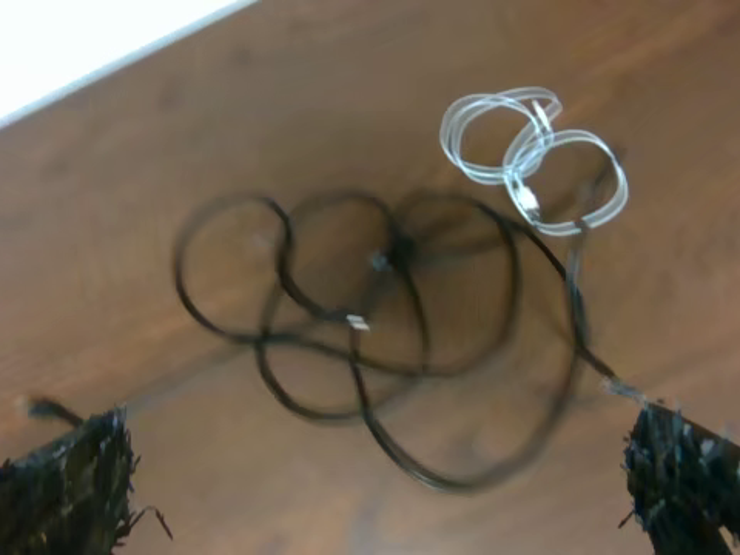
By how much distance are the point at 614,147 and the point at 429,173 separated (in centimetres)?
16.4

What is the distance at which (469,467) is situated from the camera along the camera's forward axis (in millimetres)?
351

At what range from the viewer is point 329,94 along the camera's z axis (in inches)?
20.00

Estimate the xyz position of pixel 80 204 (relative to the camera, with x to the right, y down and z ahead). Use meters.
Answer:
(-0.286, -0.072, 0.491)

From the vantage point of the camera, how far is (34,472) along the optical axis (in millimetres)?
74

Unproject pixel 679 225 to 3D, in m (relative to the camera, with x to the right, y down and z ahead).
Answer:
(0.250, -0.042, 0.402)

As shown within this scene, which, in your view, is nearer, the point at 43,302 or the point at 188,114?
the point at 43,302

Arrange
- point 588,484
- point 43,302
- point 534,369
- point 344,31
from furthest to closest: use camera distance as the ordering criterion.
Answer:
point 344,31, point 43,302, point 534,369, point 588,484

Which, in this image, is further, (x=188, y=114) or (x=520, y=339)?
(x=188, y=114)

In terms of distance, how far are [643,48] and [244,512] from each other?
541mm

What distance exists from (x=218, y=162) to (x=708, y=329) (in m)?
0.444

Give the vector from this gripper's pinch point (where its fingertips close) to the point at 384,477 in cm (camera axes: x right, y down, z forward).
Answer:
(1.1, 10.7, 26.0)

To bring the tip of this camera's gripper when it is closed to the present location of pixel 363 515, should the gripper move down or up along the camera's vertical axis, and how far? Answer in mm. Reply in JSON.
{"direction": "down", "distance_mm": 131}

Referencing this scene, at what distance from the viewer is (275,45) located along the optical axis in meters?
0.546

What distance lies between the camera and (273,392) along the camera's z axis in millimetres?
390

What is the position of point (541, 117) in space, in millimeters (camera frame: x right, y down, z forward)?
(159, -147, 460)

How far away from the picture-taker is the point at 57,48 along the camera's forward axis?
1.693ft

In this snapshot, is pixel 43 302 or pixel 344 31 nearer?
pixel 43 302

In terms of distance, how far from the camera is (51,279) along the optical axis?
0.459m

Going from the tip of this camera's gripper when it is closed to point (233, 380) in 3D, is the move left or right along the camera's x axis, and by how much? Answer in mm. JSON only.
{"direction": "left", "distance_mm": 108}

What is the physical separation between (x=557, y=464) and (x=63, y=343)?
16.15 inches

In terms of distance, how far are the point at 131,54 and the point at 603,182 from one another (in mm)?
519

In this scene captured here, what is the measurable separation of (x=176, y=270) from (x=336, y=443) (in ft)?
0.692

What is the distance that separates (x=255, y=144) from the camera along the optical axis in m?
0.494

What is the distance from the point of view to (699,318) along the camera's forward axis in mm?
370

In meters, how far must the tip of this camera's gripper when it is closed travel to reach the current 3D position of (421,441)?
0.282

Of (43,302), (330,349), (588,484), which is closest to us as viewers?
(588,484)
